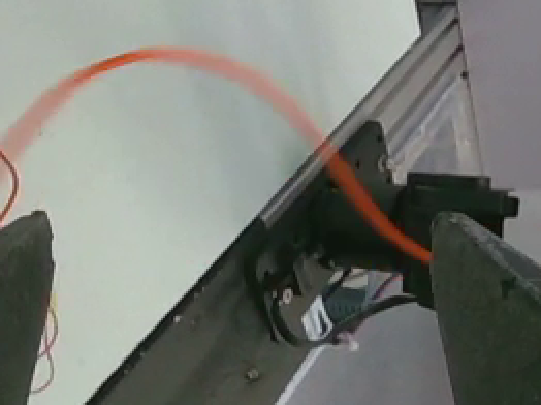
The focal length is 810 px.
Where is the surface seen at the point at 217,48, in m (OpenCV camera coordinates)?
(-0.032, -0.094, 0.486)

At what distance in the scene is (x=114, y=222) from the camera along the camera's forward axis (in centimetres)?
42.6

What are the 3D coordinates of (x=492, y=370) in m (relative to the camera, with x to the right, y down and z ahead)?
(0.031, 0.023, 0.115)

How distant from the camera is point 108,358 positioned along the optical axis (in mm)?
430

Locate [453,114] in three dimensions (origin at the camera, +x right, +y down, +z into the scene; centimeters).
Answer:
(18.2, -8.9, 80.7)

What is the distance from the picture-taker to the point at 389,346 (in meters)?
0.725

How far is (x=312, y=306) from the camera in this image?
23.10 inches

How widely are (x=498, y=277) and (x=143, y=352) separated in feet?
1.185

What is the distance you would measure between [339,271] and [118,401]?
222mm

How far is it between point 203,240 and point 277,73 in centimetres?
13.1

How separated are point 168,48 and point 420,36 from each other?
35.8cm

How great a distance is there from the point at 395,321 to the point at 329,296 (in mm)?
144

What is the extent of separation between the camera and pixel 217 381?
508 millimetres

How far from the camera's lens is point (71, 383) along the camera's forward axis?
40.9 cm

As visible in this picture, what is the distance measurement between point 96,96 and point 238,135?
0.127 metres

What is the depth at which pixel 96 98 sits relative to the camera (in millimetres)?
406

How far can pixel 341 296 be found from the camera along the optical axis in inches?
24.50

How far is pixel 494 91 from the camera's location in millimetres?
829
